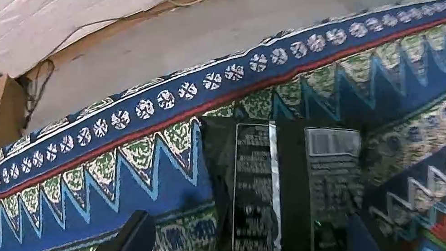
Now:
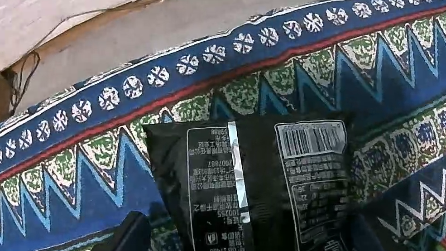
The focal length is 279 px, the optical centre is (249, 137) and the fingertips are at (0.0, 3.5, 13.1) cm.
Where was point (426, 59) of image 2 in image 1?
[415, 70]
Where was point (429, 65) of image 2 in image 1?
[417, 76]
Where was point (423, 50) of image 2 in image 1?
[412, 63]
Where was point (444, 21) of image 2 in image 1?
[432, 35]
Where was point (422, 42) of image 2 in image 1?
[411, 56]
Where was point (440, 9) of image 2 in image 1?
[429, 24]
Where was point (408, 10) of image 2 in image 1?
[399, 27]
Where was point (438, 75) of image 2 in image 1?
[426, 84]
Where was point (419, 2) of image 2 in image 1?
[410, 19]
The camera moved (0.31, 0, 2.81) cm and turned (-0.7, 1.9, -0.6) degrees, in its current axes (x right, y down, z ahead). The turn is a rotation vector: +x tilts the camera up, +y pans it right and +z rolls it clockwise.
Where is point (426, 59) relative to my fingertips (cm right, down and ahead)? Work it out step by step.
In image 1: (415, 70)
Lens distortion: too large to triangulate
Depth by eye ≈ 13.6 cm
Right of the camera ≈ 10.5 cm
Down from the camera ≈ -4.6 cm
From the fingertips = (right, down, depth) - fingertips = (10.5, -4.6, 13.6) - (0.0, 3.5, 13.1) = (10.5, -8.1, 0.5) cm
Between the fingers? no
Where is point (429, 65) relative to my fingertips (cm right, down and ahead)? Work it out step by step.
In image 1: (417, 76)
Lens distortion: too large to triangulate
Depth by eye ≈ 13.6 cm
Right of the camera ≈ 10.6 cm
Down from the camera ≈ -4.2 cm
From the fingertips = (right, down, depth) - fingertips = (10.6, -4.2, 13.6) - (0.0, 3.5, 13.1) = (10.6, -7.7, 0.5) cm
Between the fingers? no
